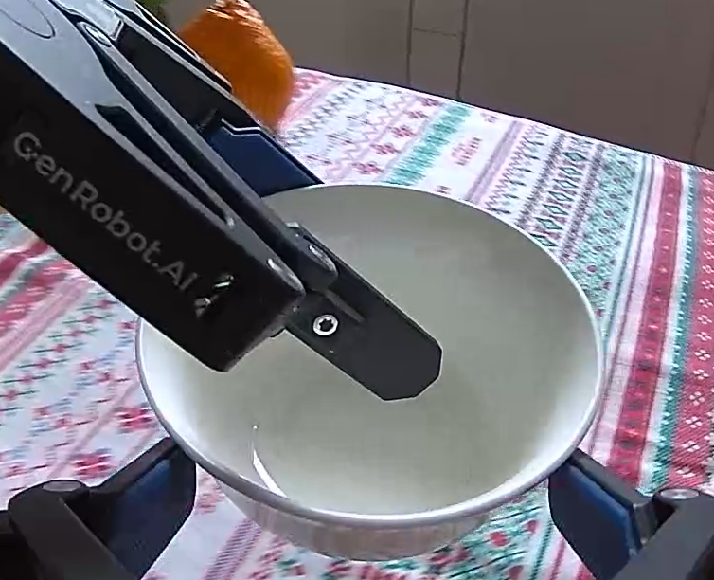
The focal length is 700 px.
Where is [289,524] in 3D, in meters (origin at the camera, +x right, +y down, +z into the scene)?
(-0.012, 0.041, 0.117)

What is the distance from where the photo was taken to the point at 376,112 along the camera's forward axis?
49.9 cm

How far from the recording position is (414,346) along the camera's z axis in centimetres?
13.9

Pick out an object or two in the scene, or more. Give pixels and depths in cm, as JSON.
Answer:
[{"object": "white bowl", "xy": [474, 322], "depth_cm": 17.8}, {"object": "orange", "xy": [242, 57], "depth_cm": 41.7}]

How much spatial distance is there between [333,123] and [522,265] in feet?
1.087

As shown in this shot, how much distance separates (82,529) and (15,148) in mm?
50

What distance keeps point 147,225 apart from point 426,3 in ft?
3.368

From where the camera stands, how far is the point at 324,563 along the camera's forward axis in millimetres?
228

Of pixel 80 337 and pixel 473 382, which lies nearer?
pixel 473 382

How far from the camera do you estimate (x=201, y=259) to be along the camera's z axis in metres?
0.097

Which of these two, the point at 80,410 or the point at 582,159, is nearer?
the point at 80,410

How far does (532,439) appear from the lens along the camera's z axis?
5.85 inches

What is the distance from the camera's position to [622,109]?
0.992 metres

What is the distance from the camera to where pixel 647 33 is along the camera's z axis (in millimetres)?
908

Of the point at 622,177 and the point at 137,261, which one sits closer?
the point at 137,261

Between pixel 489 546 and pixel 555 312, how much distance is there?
11.0 centimetres

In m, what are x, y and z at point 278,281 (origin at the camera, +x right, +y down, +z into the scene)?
(-0.011, -0.001, 0.104)

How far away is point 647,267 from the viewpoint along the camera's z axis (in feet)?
1.193
